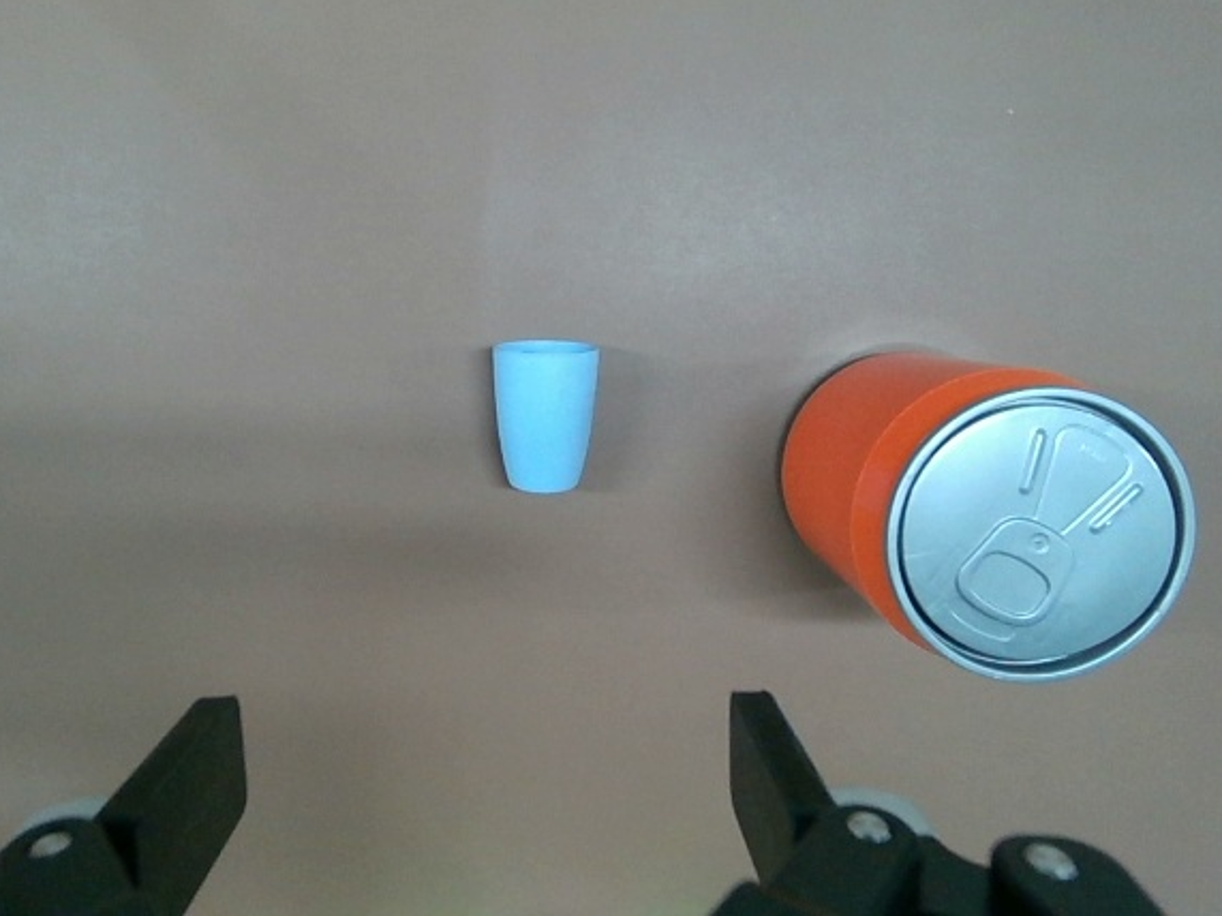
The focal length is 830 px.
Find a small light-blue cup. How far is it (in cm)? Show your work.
Position in the image: (546, 418)
Endpoints: (493, 416), (593, 416)
Size in the image = 593 - 493 = 100 px
Real size ≈ 7.6 cm
Distance = focal length · real size / size in the image = 830 · 7.6 / 100 = 63.1 cm
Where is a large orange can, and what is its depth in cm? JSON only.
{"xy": [964, 508], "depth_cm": 45.4}
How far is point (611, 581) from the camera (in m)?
0.68
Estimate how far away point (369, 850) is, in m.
0.72
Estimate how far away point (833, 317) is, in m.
0.65
